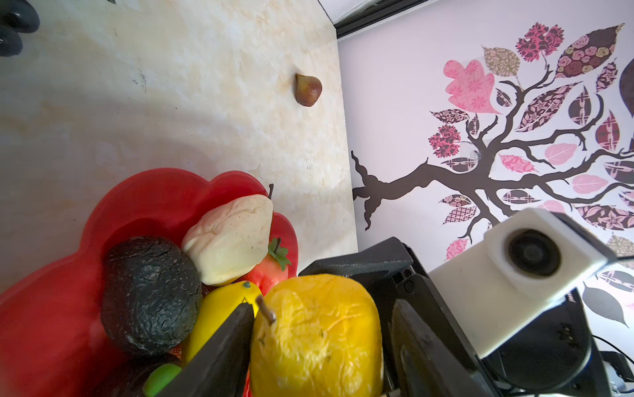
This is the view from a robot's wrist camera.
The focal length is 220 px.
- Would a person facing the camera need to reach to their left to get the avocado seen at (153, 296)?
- no
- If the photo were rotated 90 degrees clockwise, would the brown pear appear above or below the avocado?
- below
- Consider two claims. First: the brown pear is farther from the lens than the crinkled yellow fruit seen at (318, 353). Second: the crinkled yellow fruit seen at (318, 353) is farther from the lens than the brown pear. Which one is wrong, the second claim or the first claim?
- the second claim
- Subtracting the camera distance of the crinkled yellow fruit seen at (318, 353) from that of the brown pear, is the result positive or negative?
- positive
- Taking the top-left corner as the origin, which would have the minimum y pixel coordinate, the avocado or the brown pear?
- the brown pear
